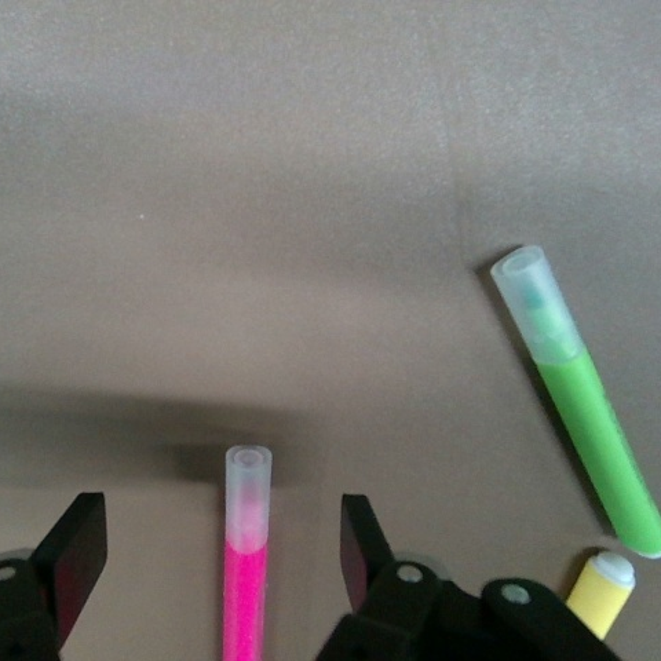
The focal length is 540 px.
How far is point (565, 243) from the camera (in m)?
0.165
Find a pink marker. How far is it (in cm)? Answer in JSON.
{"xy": [247, 485], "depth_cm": 18.1}
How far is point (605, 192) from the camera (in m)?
0.160
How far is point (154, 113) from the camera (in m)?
0.148
